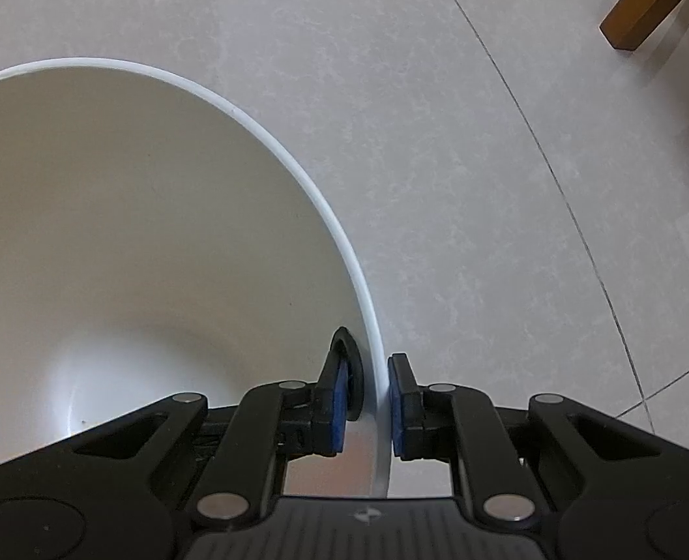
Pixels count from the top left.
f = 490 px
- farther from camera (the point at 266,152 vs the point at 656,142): point at 656,142
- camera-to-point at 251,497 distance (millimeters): 62
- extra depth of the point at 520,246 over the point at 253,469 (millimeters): 362
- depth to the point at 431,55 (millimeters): 489
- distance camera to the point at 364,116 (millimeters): 448
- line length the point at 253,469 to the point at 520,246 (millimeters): 408
